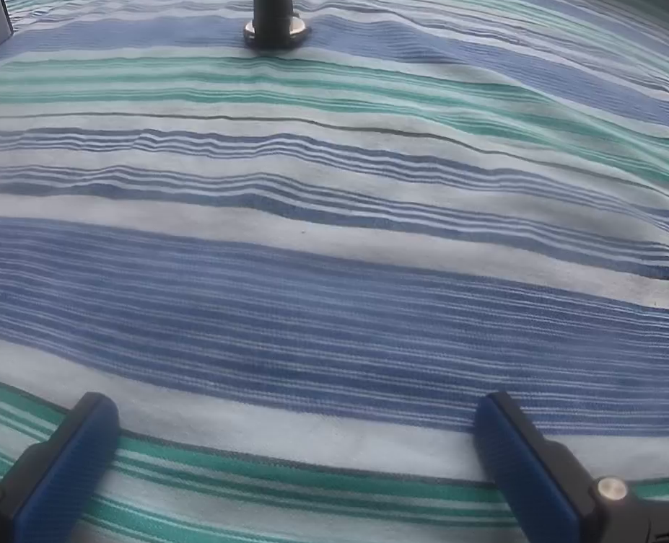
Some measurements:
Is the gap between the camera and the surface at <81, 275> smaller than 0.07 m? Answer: no
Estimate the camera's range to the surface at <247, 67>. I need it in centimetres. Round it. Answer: 22 cm from the camera.
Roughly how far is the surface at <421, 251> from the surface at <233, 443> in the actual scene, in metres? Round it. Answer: The distance is about 0.09 m.
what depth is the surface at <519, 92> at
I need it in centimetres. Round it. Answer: 23 cm from the camera.
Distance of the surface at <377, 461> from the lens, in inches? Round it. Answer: Around 4 in.
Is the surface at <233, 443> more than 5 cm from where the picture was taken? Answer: yes
